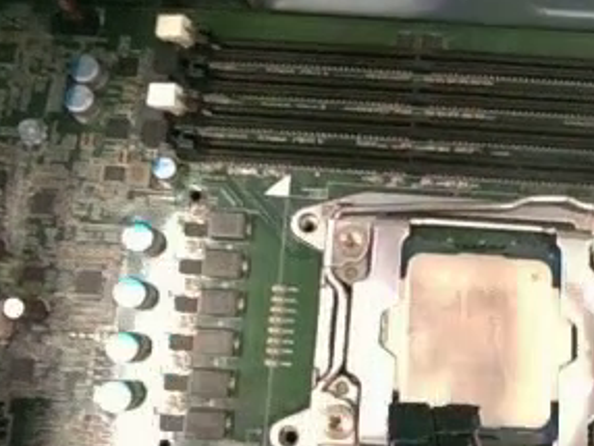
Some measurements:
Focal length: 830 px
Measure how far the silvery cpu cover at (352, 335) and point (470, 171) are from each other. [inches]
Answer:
Around 2.2in, point to point.
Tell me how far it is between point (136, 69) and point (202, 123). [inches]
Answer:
Straight line: 1.1in.
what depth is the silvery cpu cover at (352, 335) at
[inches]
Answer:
Estimated at 8.6in.
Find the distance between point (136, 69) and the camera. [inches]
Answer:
9.6in.
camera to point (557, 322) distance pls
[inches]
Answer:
Looks like 8.4in.
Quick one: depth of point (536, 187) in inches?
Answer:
Its depth is about 8.9in.
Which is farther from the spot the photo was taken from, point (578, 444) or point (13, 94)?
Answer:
That would be point (13, 94).
